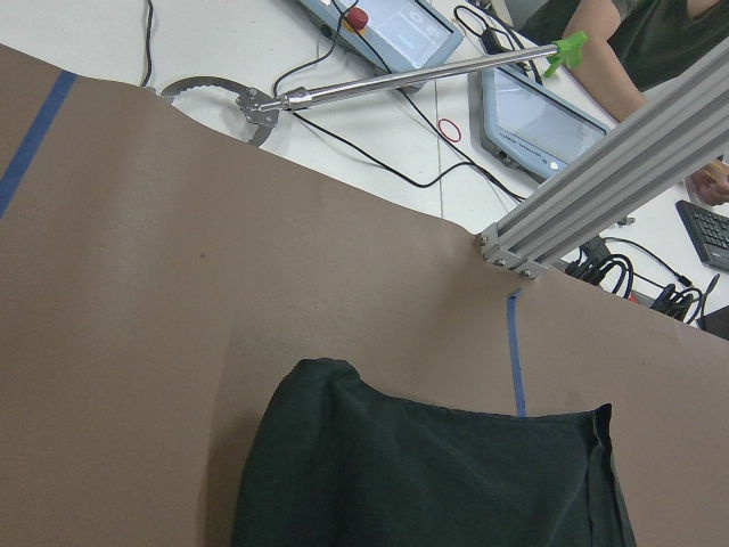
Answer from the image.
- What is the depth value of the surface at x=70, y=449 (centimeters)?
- Approx. 27 cm
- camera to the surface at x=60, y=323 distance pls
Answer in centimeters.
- Approx. 30 cm
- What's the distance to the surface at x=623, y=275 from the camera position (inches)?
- Approx. 26 in
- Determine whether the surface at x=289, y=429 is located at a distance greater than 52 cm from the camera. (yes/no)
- No
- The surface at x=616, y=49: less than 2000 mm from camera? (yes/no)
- Yes
